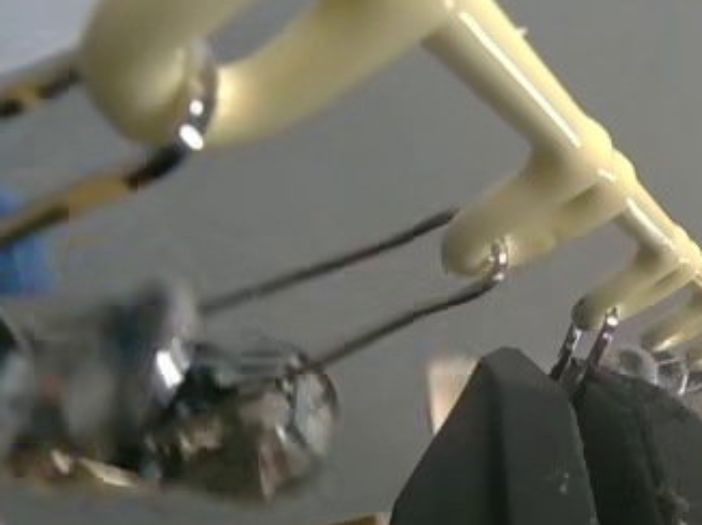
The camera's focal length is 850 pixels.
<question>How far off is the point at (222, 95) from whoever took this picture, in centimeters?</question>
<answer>About 9.3 centimeters</answer>
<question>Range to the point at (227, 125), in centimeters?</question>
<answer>About 9.5 centimeters</answer>
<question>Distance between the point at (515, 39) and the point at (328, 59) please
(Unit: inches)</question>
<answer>About 0.8 inches</answer>
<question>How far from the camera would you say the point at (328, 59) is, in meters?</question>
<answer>About 0.089 meters</answer>
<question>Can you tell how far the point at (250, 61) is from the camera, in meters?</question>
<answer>About 0.095 meters</answer>
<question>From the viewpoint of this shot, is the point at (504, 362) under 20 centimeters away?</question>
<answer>Yes</answer>
